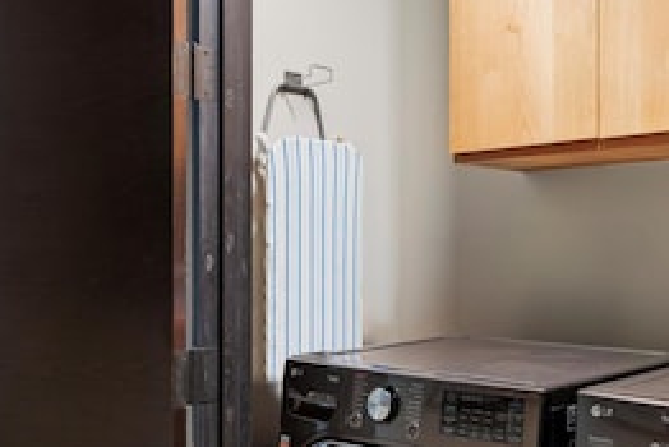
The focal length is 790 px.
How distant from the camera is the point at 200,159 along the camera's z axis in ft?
5.02

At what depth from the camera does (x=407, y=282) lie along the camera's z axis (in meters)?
2.49

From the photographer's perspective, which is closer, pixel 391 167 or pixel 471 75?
pixel 471 75

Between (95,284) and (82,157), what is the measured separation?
0.80 feet

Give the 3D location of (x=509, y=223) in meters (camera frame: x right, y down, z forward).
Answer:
(0.53, 0.00, 2.32)

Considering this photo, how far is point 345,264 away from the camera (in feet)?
7.18

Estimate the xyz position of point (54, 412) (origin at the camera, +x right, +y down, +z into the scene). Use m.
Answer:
(-0.54, 0.37, 1.61)

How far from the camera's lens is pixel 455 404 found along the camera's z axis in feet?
4.81

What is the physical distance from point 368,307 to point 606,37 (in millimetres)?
1099

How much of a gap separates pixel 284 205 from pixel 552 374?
2.71 feet

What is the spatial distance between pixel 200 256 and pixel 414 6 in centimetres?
136

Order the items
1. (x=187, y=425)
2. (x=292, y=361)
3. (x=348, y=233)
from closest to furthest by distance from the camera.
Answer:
(x=187, y=425) < (x=292, y=361) < (x=348, y=233)

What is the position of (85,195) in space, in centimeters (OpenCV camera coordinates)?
(-46, -5, 157)

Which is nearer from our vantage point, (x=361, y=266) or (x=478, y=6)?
(x=478, y=6)

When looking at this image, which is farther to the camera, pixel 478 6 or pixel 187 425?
pixel 478 6

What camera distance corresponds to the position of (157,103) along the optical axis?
1485 mm

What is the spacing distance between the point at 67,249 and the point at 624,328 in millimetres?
1373

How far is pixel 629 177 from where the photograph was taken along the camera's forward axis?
204cm

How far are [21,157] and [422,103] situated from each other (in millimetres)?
1266

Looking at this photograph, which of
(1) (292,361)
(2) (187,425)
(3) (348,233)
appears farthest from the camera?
(3) (348,233)

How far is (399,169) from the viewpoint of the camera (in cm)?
255

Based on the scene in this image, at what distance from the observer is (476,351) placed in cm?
195

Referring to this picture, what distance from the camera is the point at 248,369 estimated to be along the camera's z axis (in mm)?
1598
